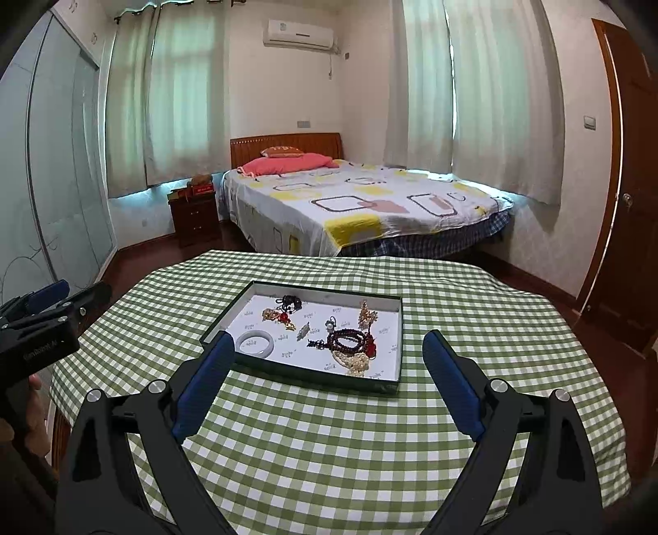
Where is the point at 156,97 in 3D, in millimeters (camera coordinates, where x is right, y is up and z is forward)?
(-1671, 1612, 1599)

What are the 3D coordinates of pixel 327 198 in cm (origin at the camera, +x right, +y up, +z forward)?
(-1.1, 29.9, 111.2)

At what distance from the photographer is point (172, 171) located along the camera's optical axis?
203.5 cm

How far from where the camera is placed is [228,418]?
0.949ft

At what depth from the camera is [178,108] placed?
71.81 inches

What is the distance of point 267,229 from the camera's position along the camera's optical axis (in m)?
1.257

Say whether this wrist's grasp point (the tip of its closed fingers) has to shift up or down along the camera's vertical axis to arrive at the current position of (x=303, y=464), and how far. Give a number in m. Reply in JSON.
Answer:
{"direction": "down", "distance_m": 0.204}

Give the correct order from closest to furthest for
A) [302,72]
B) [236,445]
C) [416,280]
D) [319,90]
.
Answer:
[236,445]
[416,280]
[302,72]
[319,90]

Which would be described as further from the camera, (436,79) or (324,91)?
(324,91)

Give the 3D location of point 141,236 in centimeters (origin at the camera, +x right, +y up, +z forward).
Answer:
(-200.6, 30.3, 215.3)

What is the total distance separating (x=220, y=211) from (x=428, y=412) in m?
2.675

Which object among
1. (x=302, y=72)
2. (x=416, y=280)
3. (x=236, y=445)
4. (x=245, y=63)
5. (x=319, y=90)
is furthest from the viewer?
(x=319, y=90)

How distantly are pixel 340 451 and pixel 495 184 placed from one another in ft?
5.855

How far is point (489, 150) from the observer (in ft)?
4.472

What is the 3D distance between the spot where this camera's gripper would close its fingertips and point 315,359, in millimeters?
294

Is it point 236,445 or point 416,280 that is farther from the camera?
point 416,280

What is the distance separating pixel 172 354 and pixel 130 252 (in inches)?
96.96

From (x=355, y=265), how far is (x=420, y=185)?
1.070 metres

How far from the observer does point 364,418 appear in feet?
0.972

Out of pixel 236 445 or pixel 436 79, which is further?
pixel 436 79

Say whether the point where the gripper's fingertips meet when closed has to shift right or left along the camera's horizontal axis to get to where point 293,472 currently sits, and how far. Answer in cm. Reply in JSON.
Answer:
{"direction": "left", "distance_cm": 4.4}

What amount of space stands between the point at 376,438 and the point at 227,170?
262.4 cm

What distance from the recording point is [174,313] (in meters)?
0.500

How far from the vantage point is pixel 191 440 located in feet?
0.806

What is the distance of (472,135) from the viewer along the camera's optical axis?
1439 mm

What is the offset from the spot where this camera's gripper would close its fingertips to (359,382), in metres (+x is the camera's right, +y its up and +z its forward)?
(0.041, -0.127, 0.196)

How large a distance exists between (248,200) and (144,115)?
162.2 cm
